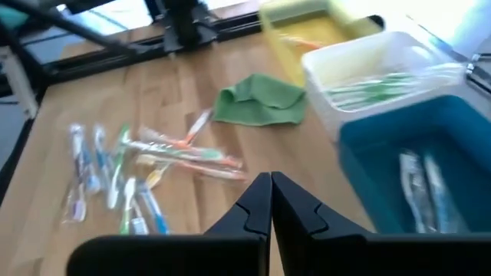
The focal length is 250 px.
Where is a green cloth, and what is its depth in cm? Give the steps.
Pixel: (263, 102)
Opposite edges: (218, 95), (304, 106)
Apparent size = sqrt((304 - 218)^2 + (106 - 95)^2) = 87 px
Physical size ≈ 16.0 cm
Distance from the camera = focal length * physical size / apparent size = 250 * 16.0 / 87 = 46.0 cm
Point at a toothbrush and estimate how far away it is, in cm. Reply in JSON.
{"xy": [130, 187], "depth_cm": 37.3}
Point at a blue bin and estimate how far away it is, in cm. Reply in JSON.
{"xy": [437, 126], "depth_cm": 37.8}
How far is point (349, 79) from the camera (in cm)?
47.1
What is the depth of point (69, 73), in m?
0.588
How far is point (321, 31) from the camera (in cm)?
59.5
